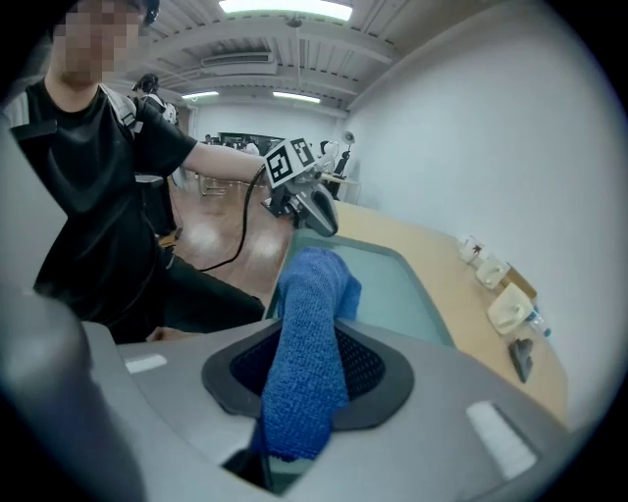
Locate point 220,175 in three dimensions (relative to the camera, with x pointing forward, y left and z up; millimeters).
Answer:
(317, 229, 180)

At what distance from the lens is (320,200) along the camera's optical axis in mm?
290

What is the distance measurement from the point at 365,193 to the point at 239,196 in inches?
91.53

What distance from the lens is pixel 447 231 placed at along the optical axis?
0.855 metres

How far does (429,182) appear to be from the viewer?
1052mm

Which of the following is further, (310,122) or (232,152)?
(310,122)

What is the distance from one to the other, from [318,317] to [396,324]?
0.486ft

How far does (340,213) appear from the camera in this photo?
0.477 meters

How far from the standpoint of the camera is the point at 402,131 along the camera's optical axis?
1.391 metres

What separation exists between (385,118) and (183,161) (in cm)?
278.5

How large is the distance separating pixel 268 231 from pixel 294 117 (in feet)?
13.778

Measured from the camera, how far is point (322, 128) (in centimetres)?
387.9

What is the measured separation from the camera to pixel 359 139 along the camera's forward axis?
8.668ft

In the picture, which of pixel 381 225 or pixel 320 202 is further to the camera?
pixel 381 225

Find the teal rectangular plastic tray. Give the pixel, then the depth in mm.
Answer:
[397, 285], 233 mm

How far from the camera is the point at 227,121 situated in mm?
3498

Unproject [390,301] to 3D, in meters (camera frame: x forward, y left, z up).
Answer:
(0.200, -0.117, -0.082)

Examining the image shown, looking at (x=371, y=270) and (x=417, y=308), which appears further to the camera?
(x=371, y=270)
